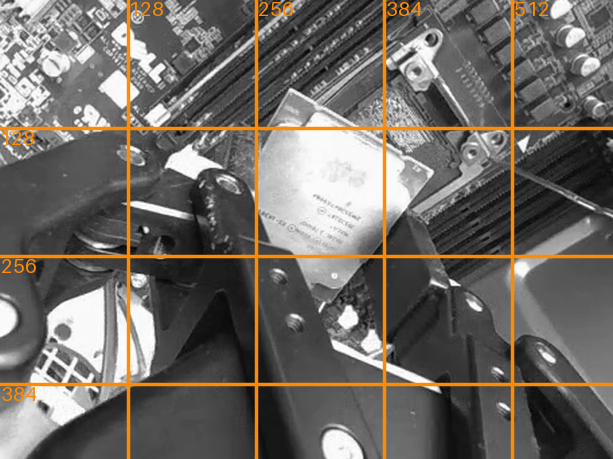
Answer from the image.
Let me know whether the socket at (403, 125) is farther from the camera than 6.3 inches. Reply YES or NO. YES
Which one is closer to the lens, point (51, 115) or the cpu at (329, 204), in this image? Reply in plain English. The closer one is the cpu at (329, 204).
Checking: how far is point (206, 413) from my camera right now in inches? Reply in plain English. Looks like 2.6 inches.
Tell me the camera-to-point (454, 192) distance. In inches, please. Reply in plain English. Approximately 10.1 inches.
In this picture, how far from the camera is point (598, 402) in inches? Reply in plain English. It's about 4.2 inches away.
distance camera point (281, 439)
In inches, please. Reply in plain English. Approximately 2.5 inches.
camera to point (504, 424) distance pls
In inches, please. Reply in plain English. Looks like 3.3 inches.
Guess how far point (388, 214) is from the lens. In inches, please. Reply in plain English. Roughly 5.7 inches.
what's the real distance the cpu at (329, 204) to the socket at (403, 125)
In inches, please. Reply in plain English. Roughly 4.2 inches in a straight line.
